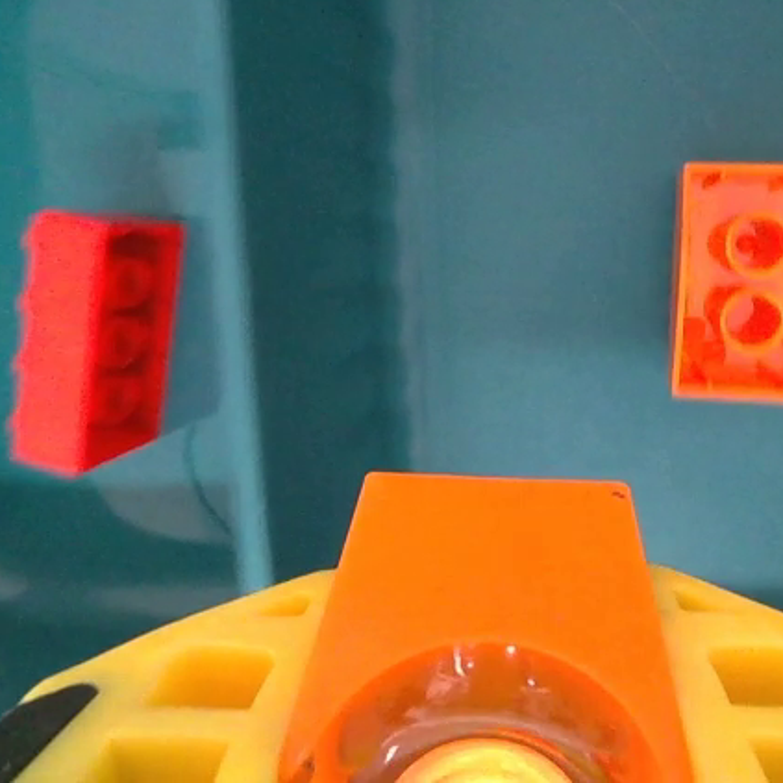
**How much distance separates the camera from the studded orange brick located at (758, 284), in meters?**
It's about 0.15 m away.

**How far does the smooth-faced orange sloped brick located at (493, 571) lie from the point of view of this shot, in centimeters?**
The depth is 7 cm.

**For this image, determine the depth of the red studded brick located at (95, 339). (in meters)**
Roughly 0.18 m from the viewpoint.

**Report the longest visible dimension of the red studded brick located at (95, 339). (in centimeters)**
I'd say 7 cm.

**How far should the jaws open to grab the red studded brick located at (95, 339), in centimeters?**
4 cm

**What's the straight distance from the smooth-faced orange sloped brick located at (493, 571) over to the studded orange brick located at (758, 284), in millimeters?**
That's roughly 102 mm.

